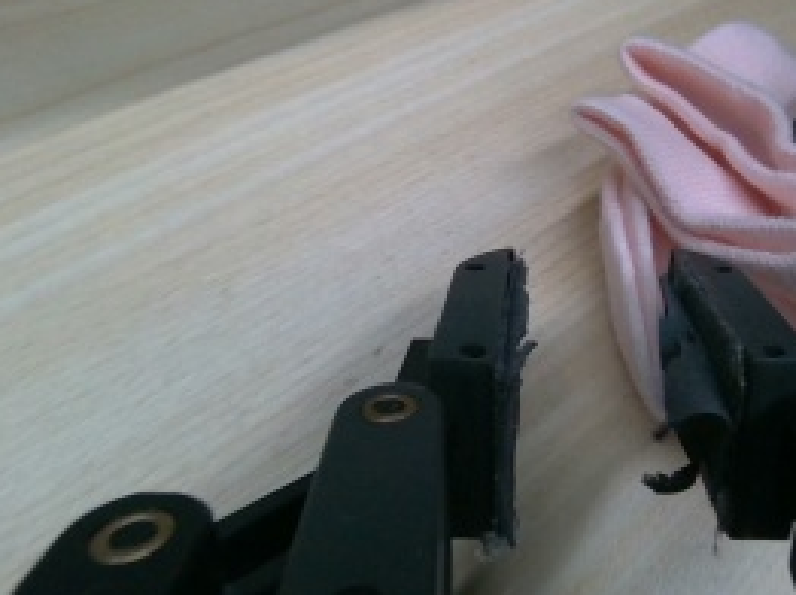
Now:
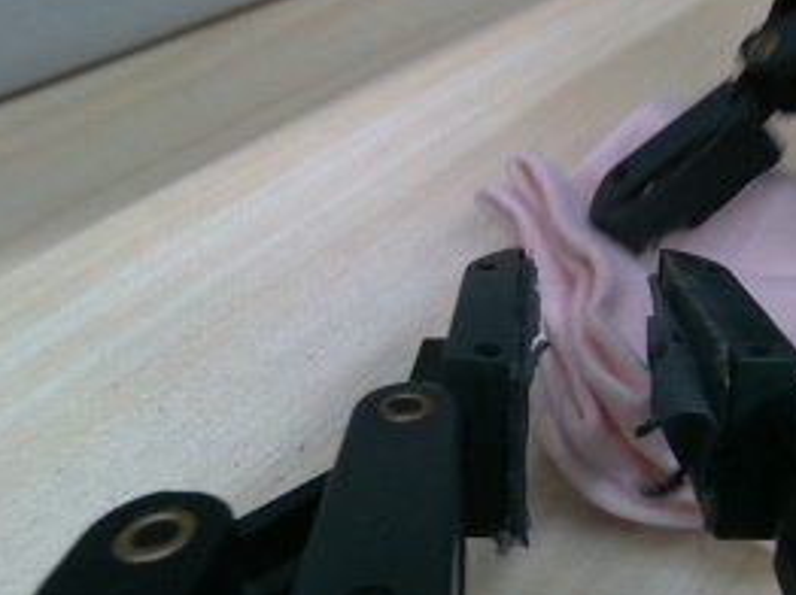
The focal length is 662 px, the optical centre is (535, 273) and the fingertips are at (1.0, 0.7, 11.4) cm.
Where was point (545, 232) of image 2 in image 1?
[639, 170]
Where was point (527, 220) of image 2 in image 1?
[622, 151]
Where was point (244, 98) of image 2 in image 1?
out of view
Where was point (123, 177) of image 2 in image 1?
[195, 49]
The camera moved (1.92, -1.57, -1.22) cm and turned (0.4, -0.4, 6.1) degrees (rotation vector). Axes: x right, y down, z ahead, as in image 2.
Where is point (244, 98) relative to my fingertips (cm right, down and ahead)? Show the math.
Match in image 1: out of view, so can't triangulate
Depth by eye ≈ 16.6 cm
Right of the camera = (x − centre x) × depth / focal length = (244 − 535) × 16.6 / 662 = -7.3 cm
Down from the camera = (y − centre y) × depth / focal length = (98 − 273) × 16.6 / 662 = -4.4 cm
Offset = (right, down, depth) − fingertips = (-7.3, -4.4, 16.6) − (1.0, 0.7, 11.4) = (-8.3, -5.1, 5.2) cm
Between the fingers? no
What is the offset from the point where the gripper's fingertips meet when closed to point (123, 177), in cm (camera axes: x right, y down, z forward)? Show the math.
Match in image 1: (195, 49)
Lens distortion: small
Corrected for the turn = (195, 49) rotated by (-0.4, 0.4, -6.1) degrees = (180, 92)
Parallax in y = 92 − 177 = -85 px
Pixels from centre = 92 − 273 = -181 px
Depth = (focal length × move down − pixels from centre × move ahead) / parallax = (662 × (-1.57) − (-181) × (-1.22)) / (-85) = (-1039.34 − 220.82) / (-85) = -1260.16 / (-85) = 14.8 cm
Right of the camera = (x − centre x) × depth / focal length = (123 − 535) × 14.8 / 662 = -9.2 cm
Down from the camera = (y − centre y) × depth / focal length = (177 − 273) × 14.8 / 662 = -2.1 cm
Offset = (right, down, depth) − fingertips = (-9.2, -2.1, 14.8) − (1.0, 0.7, 11.4) = (-10.2, -2.8, 3.4) cm
Between the fingers? no
